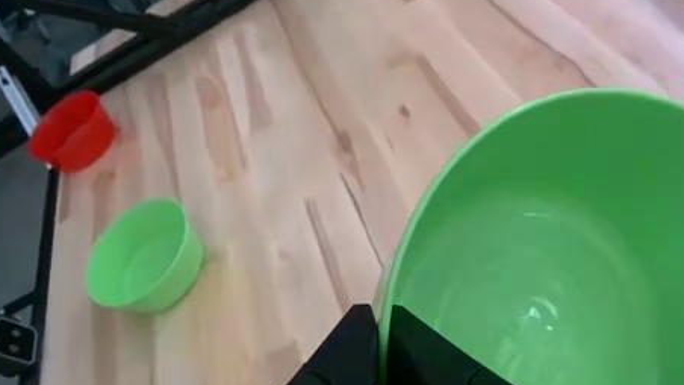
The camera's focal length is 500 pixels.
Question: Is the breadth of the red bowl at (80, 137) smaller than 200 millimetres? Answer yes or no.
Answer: Yes

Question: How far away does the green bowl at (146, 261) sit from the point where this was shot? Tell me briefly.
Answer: The distance from the camera to the green bowl at (146, 261) is 517 millimetres.

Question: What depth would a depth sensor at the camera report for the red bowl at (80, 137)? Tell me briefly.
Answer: The estimated depth of the red bowl at (80, 137) from the camera is 634 millimetres.

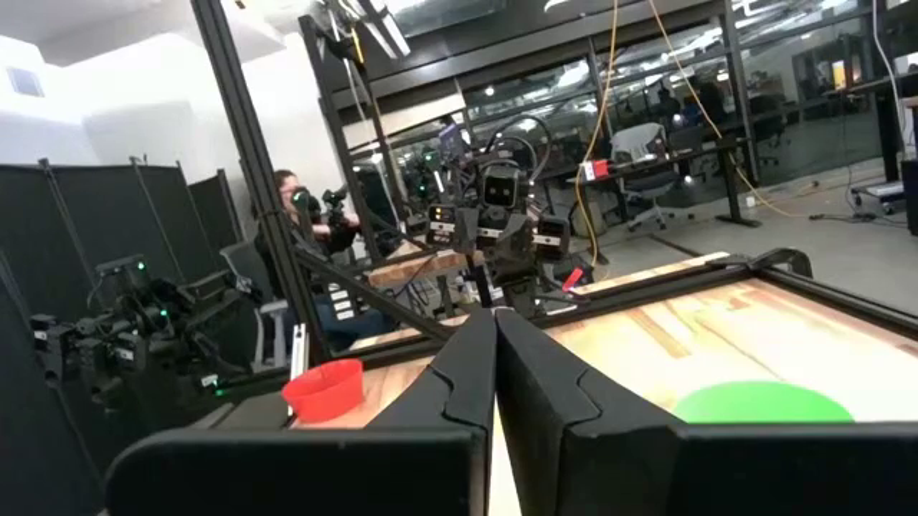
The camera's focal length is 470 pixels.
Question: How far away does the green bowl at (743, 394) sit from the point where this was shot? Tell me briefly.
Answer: The distance from the camera to the green bowl at (743, 394) is 385 millimetres.

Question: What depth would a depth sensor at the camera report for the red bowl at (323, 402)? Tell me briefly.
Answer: The estimated depth of the red bowl at (323, 402) from the camera is 635 millimetres.

